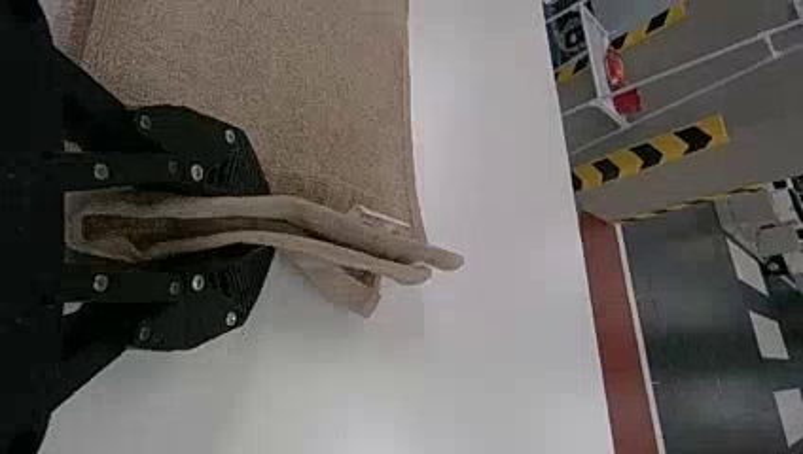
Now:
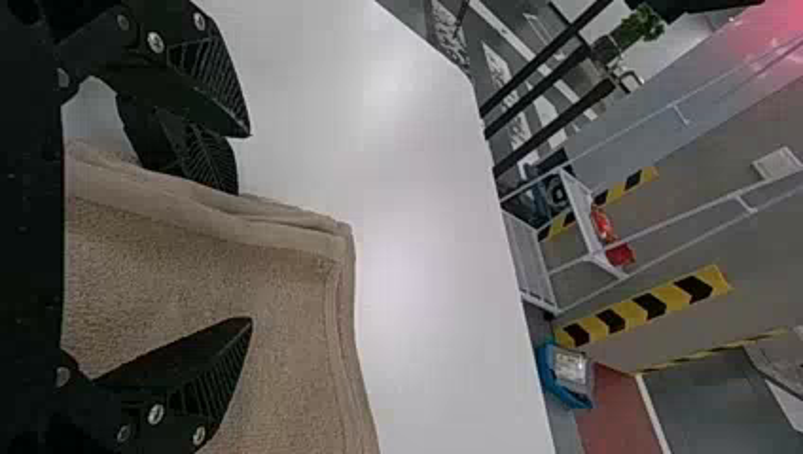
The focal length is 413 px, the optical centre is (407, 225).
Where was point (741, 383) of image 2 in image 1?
[705, 238]
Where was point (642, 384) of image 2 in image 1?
[620, 232]
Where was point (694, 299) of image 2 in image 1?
[689, 150]
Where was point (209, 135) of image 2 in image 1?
out of view
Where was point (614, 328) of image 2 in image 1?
[607, 176]
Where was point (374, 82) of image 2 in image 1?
out of view
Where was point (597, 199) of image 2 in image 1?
[614, 42]
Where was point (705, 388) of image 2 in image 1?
[674, 240]
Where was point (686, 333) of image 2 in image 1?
[673, 184]
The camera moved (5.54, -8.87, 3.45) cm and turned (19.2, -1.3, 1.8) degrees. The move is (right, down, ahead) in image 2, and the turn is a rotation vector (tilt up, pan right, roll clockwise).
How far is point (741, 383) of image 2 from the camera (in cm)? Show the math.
Same point in image 1: (705, 238)
Lens distortion: small
Corrected for the turn = (705, 238) rotated by (-19.2, 1.3, -1.8) degrees = (743, 374)
Parallax in y = 374 - 383 = -9 px, too small to triangulate
Estimated depth ≈ 416.6 cm
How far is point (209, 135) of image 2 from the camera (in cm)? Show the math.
Same point in image 1: out of view, so can't triangulate
Estimated depth ≈ 26.7 cm
